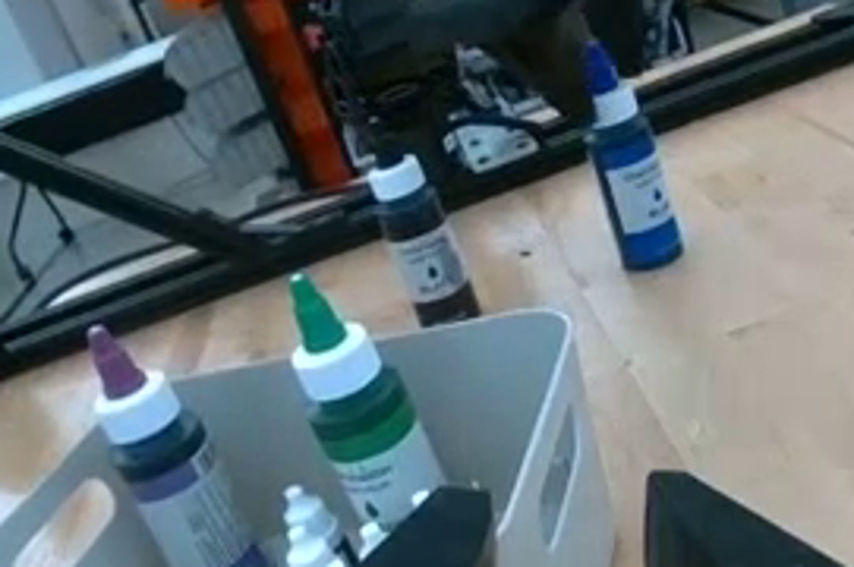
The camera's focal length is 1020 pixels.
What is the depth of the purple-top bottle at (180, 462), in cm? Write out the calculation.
Physical span ≈ 3.0 cm
Edge pixels: (131, 488), (209, 447)
Span in the image = √((209 - 131)² + (488 - 447)²) = 88 px
Distance = focal length · physical span / span in the image = 1020 · 3.0 / 88 = 34.8 cm
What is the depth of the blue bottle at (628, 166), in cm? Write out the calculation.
Physical span ≈ 11.9 cm
Edge pixels: (593, 41), (656, 266)
Span in the image = √((656 - 593)² + (266 - 41)²) = 234 px
Distance = focal length · physical span / span in the image = 1020 · 11.9 / 234 = 51.9 cm
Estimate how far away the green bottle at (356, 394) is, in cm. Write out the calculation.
Physical span ≈ 3.2 cm
Edge pixels: (310, 417), (398, 374)
Span in the image = √((398 - 310)² + (417 - 374)²) = 98 px
Distance = focal length · physical span / span in the image = 1020 · 3.2 / 98 = 33.3 cm
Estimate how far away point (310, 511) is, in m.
0.354
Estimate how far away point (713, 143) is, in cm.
67.7
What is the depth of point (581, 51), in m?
0.477
